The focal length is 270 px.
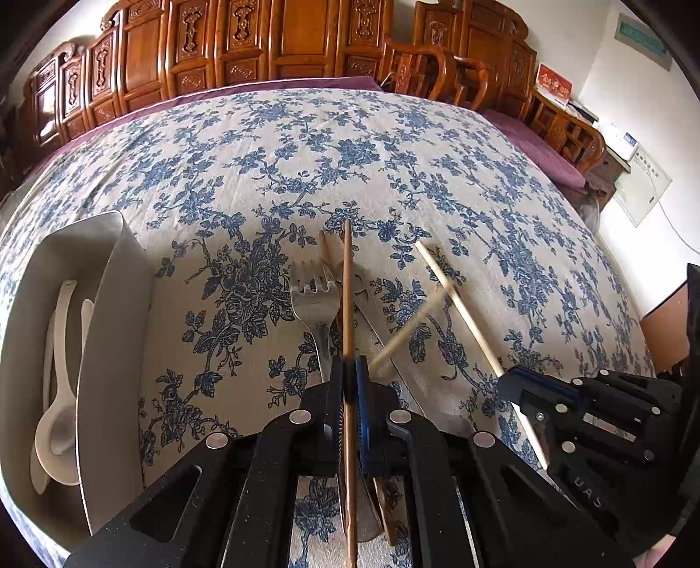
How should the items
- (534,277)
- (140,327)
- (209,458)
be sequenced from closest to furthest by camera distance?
(209,458) < (140,327) < (534,277)

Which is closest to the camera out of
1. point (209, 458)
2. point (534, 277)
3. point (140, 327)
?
point (209, 458)

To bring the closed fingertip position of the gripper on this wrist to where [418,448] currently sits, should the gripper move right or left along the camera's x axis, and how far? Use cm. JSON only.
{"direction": "right", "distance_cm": 2.0}

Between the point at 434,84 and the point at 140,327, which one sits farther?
the point at 434,84

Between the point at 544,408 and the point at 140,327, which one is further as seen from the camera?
the point at 140,327

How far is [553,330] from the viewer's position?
0.177 metres

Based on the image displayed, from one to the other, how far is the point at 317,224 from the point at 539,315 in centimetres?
19.7

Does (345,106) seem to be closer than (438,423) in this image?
No

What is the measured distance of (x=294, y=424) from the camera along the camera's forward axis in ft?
0.249

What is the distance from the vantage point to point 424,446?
0.213 feet

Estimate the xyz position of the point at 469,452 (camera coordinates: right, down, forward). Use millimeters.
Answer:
(35, 45, 64)

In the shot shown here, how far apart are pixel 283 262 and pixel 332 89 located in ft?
1.446

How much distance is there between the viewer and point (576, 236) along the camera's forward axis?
263 mm

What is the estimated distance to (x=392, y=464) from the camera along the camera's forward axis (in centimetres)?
6.5

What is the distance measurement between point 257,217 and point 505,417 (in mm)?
229

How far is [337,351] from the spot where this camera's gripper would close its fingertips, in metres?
0.019

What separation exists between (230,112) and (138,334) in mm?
372

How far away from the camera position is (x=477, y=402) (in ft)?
0.468

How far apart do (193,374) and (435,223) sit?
8.47 inches

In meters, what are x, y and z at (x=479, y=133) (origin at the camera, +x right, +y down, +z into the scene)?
(0.238, -0.301, 0.384)

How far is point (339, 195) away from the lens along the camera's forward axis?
0.222 metres

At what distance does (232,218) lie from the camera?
0.194m

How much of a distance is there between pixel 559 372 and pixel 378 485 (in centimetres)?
16.2

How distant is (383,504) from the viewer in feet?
0.348

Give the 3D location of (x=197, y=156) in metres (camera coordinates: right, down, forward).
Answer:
(-0.174, -0.162, 0.243)

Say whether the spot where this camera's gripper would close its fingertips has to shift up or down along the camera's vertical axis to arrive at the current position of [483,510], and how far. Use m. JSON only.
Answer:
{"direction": "down", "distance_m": 0.019}

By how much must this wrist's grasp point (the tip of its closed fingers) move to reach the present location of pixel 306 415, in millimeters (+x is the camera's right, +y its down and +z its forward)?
(-14, 3, -50)
